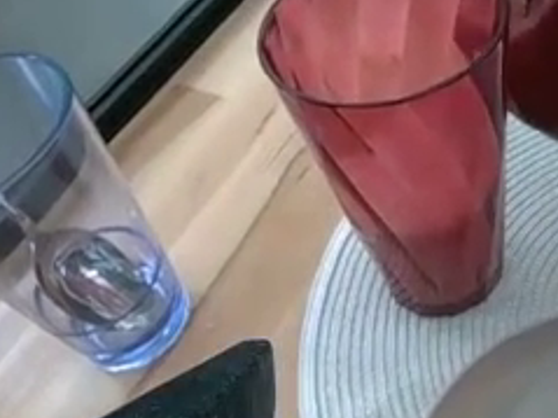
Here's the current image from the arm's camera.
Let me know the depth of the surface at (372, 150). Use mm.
264
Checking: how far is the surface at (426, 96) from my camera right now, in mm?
242
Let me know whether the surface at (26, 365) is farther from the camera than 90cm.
no
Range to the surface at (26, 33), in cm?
232.3
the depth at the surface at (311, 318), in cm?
39.0
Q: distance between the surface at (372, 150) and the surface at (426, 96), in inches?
1.2
